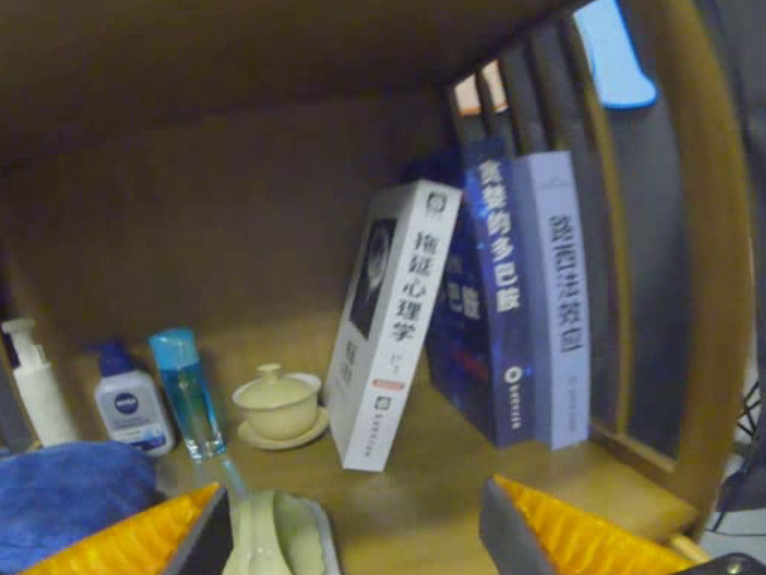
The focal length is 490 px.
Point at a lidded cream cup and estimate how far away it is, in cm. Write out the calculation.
Location: (279, 405)
Edge pixels: (233, 413), (319, 401)
Apparent size = √((319 - 233)² + (413 - 401)²) = 87 px
Physical size ≈ 7.8 cm
Depth = focal length × physical size / apparent size = 490 × 7.8 / 87 = 43.9 cm
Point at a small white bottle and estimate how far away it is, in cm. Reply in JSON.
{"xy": [132, 401], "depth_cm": 43.0}
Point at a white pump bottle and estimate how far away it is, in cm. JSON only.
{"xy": [41, 383], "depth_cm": 40.7}
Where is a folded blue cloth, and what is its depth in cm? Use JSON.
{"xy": [32, 502], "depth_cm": 25.8}
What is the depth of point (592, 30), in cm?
58.8
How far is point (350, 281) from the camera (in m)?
0.518
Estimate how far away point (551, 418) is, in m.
0.348
